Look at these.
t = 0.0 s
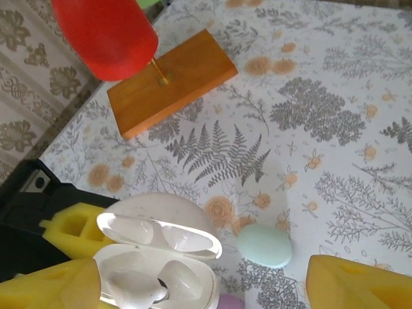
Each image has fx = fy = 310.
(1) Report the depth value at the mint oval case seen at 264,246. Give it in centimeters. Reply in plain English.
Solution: Its depth is about 32.7 cm.
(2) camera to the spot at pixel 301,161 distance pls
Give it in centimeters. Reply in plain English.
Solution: 38.7 cm.
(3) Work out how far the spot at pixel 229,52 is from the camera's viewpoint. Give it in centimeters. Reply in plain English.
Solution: It's roughly 52.4 cm from the lens.
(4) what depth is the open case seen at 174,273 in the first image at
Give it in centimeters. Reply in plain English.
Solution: 10.8 cm, roughly.
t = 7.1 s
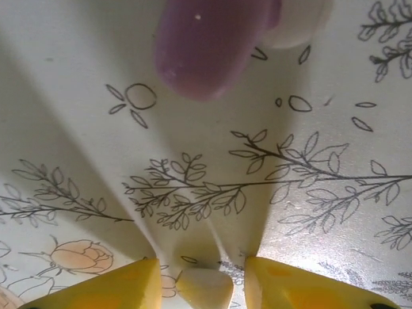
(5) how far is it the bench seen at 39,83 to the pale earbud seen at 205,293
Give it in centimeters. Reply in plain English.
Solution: Approximately 6.5 cm.
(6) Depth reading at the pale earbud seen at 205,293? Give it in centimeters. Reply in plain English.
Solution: Maybe 8.4 cm.
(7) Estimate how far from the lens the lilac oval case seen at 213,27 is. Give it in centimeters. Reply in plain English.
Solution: It's 4.9 cm away.
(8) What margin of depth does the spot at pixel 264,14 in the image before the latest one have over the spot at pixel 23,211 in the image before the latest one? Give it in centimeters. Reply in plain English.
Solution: I'd say 40.4 cm.
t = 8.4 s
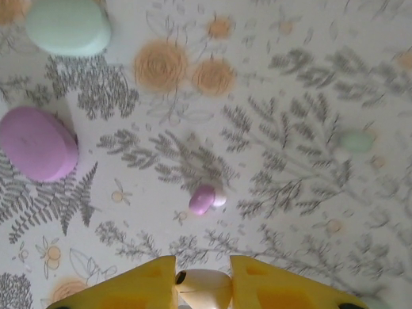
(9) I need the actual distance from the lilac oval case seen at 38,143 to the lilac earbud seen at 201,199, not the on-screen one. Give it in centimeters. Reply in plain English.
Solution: My estimate is 12.1 cm.
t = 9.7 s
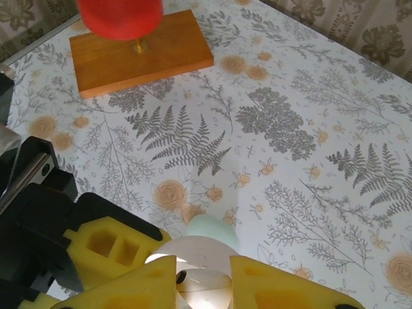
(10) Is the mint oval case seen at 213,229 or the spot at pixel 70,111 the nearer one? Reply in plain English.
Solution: Pretty sure it's the mint oval case seen at 213,229.
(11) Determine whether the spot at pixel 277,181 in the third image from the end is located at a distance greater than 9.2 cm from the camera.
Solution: No.
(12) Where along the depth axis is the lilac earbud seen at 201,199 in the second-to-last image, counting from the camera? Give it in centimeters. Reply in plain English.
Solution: That's 21.6 cm.
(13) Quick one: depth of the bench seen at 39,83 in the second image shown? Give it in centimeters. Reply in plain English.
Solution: It's roughly 5.8 cm from the lens.
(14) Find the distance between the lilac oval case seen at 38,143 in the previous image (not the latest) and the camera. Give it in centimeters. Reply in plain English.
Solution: 21.4 cm, roughly.
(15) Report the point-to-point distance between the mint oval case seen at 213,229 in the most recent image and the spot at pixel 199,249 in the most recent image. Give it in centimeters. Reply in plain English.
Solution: Straight line: 25.1 cm.
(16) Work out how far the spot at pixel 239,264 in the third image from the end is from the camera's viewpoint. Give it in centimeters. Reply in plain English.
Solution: I'd estimate 9.2 cm.
